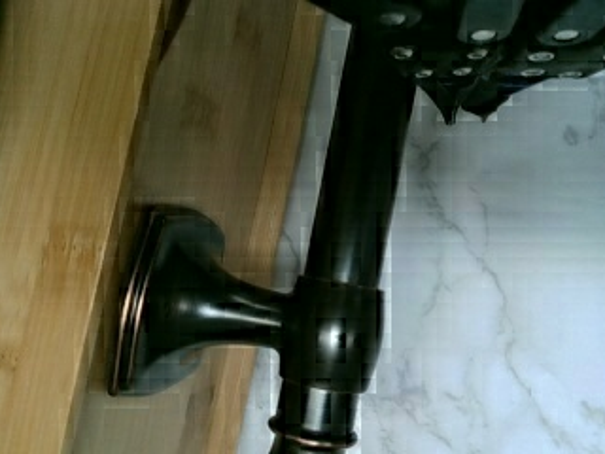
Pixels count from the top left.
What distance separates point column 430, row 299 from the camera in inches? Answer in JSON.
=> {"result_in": 8.6}
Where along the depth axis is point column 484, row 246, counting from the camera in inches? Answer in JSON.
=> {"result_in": 8.4}
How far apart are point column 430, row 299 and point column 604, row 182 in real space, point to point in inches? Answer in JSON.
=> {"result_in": 3.0}
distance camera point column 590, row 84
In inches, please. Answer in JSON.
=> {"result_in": 8.1}
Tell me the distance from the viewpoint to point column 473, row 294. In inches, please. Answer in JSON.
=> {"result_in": 8.4}
